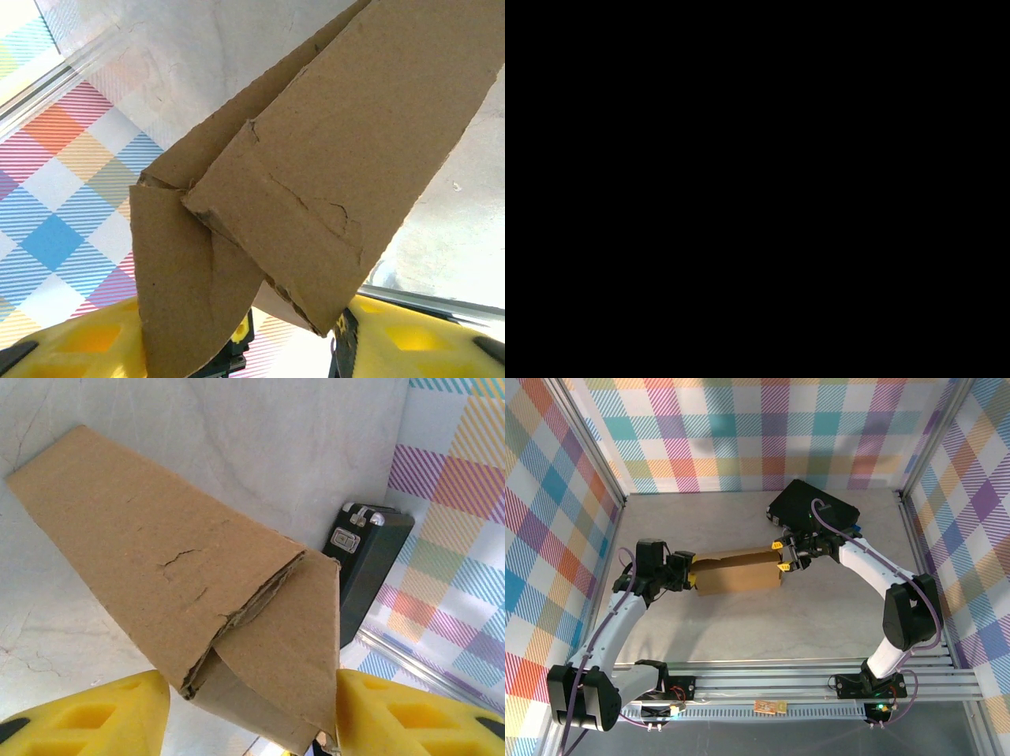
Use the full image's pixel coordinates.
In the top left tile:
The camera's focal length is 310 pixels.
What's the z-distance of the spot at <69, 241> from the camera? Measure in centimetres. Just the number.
65.2
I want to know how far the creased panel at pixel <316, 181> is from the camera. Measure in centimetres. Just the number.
8.4
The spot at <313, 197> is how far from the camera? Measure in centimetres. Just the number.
8.3
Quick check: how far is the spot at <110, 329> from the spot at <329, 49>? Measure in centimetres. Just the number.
9.2
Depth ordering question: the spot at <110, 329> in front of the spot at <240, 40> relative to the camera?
yes
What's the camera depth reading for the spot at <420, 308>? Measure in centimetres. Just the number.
43.6
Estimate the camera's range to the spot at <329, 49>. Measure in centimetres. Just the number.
8.8
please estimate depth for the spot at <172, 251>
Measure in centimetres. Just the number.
7.9
